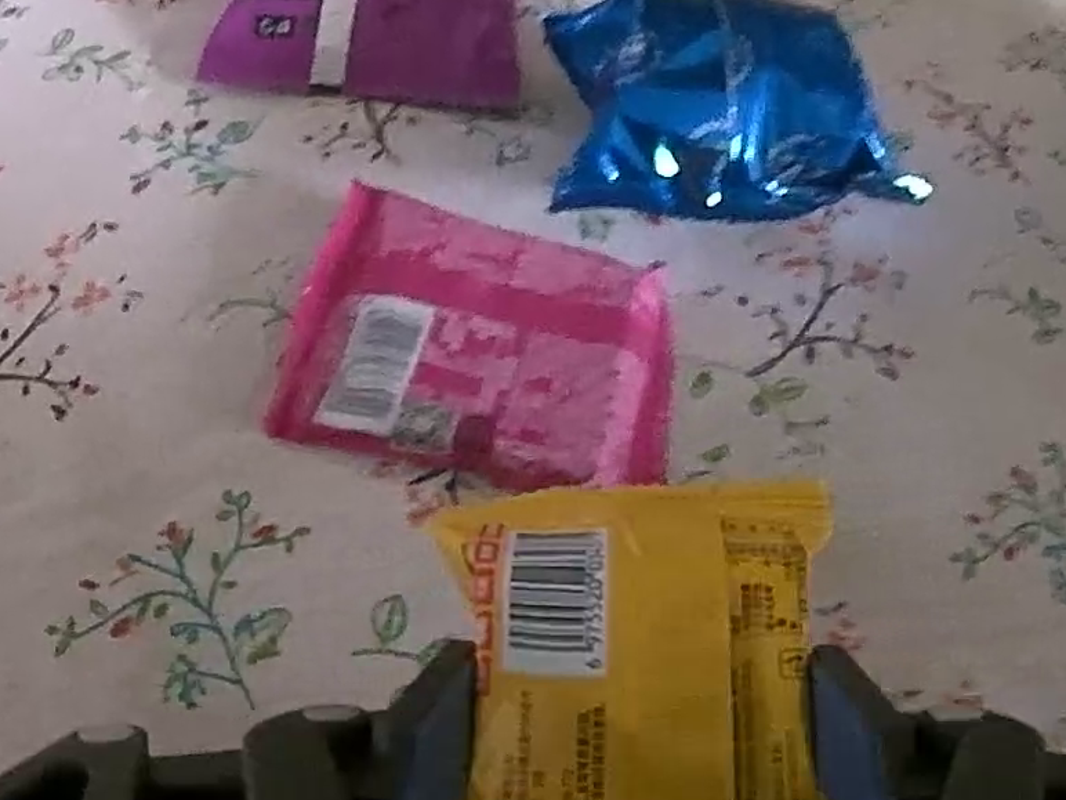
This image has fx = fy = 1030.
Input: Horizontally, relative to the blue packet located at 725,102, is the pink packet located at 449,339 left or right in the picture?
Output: left
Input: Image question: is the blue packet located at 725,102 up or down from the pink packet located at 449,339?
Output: up
